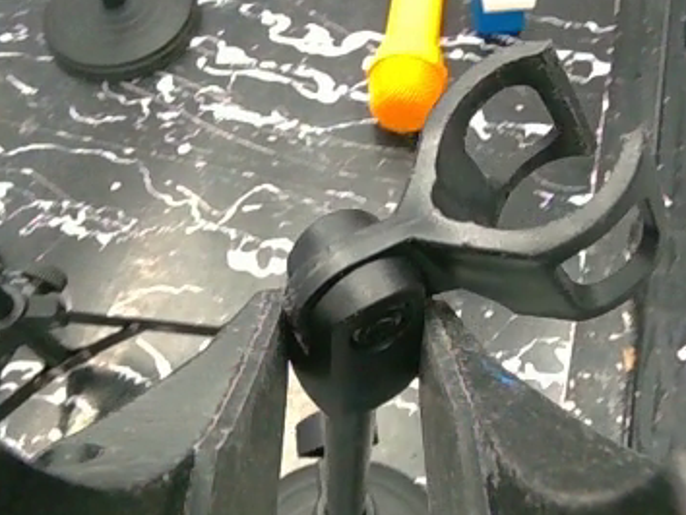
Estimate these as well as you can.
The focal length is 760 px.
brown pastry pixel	Brown pastry not visible
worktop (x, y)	[206, 119]
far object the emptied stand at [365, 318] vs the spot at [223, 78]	The spot at [223, 78]
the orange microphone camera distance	0.477 m
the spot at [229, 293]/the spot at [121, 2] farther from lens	The spot at [121, 2]
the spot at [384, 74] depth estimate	0.455 m
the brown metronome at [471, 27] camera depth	Can't see any brown metronome
